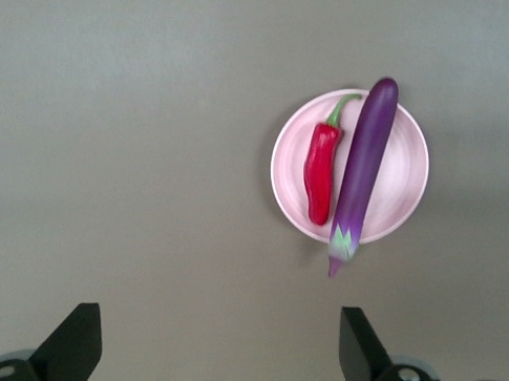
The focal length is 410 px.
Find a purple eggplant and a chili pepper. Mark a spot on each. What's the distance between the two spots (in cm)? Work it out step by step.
Purple eggplant: pixel (377, 114), depth ≈ 46.5 cm
Chili pepper: pixel (325, 136), depth ≈ 49.1 cm
Difference across the image ≈ 5.9 cm
Depth difference = 49.1 − 46.5 = 2.6 cm
Distance = √(difference across the image² + depth difference²) = √(5.9² + 2.6²) = 6.4 cm
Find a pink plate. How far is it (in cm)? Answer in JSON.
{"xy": [401, 184], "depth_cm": 52.7}
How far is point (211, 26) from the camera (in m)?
0.509
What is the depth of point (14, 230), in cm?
58.4
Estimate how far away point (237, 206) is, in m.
0.559
